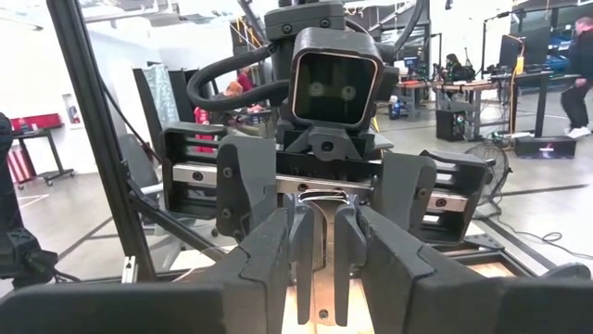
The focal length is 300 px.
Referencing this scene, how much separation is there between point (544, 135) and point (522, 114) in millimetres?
836

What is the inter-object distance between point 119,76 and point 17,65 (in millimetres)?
1364

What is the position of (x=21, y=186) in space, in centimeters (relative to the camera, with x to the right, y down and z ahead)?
(-461.9, 30.4, 505.2)

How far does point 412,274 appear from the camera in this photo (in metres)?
0.062

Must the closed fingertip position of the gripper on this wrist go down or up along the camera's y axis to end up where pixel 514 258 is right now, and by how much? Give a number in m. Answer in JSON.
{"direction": "down", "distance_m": 0.160}

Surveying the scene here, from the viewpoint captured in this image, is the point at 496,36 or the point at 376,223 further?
the point at 496,36

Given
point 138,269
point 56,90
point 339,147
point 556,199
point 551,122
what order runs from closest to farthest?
point 339,147
point 138,269
point 556,199
point 551,122
point 56,90

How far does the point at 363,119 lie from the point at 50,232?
12.951ft

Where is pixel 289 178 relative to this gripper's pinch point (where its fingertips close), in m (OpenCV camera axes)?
(-0.013, -0.013, 0.062)

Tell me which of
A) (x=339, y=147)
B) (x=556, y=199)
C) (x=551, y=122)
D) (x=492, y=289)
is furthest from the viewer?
(x=551, y=122)

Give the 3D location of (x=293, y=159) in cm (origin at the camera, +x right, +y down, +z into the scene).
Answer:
(0.0, -0.6, 17.6)

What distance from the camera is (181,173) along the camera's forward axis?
0.176m

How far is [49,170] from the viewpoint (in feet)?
16.192

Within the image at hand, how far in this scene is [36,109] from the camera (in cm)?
469.5

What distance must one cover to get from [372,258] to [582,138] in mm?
5284

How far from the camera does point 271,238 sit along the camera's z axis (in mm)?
77

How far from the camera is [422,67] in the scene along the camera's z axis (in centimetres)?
553.9

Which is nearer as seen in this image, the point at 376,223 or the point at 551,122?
the point at 376,223

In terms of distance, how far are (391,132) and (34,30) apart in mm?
6002

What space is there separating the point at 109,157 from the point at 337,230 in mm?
547

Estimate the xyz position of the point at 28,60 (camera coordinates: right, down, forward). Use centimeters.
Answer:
(-403.8, -164.6, 452.9)

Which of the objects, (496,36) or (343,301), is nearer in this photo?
(343,301)

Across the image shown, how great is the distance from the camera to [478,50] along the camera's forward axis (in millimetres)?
5042

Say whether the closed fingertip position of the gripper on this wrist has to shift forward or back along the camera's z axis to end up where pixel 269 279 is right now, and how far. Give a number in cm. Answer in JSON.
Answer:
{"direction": "back", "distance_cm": 4.8}

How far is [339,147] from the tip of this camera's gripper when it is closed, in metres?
0.074

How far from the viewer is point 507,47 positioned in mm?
3714

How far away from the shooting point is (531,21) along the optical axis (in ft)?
14.129
